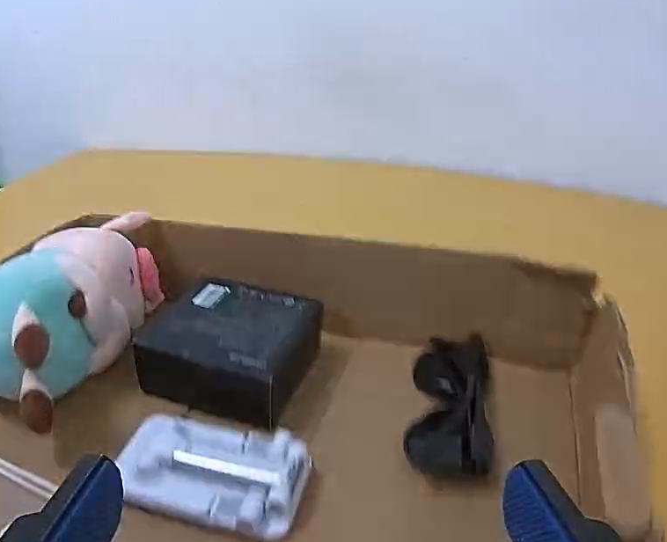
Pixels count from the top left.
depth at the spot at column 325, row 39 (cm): 85.5
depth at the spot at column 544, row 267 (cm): 37.1
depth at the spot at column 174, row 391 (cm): 34.3
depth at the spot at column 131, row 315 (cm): 38.1
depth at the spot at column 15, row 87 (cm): 103.2
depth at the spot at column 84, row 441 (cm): 31.0
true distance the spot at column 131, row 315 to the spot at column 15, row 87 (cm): 98.1
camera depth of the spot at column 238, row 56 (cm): 90.2
